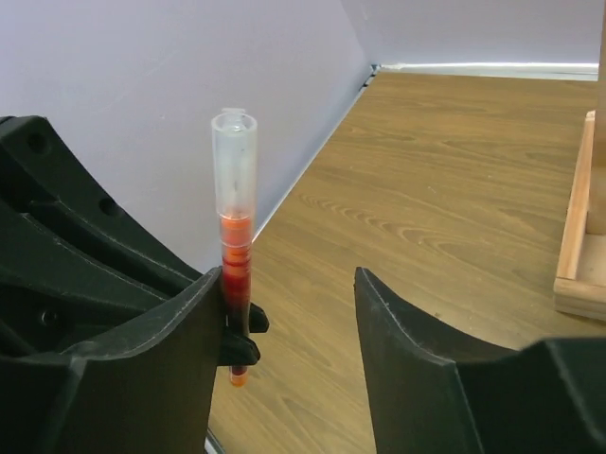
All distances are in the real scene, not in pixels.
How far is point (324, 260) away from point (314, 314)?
88mm

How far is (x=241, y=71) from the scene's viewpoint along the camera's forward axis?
62.8 cm

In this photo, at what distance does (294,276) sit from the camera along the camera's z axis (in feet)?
1.966

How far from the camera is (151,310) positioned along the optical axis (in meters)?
0.101

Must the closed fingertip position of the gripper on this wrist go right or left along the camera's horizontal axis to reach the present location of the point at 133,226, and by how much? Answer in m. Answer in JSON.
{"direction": "left", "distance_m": 0.064}

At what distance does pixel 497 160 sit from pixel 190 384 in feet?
1.763

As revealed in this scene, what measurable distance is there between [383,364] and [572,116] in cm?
56.1

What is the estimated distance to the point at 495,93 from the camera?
1.929 ft

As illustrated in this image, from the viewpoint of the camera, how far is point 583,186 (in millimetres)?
393

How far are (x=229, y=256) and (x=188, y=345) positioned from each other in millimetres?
31

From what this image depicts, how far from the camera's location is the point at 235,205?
0.105m

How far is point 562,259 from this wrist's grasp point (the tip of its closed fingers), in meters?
0.344

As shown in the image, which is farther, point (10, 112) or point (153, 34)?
point (153, 34)

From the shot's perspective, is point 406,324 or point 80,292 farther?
point 80,292

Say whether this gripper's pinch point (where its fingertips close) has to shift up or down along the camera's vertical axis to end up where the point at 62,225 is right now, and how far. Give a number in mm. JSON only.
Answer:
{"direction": "up", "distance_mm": 21}

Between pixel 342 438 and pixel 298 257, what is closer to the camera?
pixel 342 438

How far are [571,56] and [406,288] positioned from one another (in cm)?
42.2

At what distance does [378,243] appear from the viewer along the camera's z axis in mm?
552

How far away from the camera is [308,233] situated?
634 millimetres

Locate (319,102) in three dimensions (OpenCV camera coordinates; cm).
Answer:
(2.9, -25.9, 76.2)

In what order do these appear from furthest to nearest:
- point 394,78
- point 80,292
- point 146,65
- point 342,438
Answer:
point 394,78, point 146,65, point 342,438, point 80,292

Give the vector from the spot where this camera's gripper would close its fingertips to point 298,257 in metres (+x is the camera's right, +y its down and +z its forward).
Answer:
(-0.005, 0.028, 0.468)

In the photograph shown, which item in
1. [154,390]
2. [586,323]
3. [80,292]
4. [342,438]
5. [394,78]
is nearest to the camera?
[154,390]

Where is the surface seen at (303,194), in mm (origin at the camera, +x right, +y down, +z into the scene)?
(-4, -64, 690)

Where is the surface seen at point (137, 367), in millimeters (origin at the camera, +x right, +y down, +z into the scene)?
(-32, 27, 71)

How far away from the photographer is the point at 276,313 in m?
0.578

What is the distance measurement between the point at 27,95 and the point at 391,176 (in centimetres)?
51.2
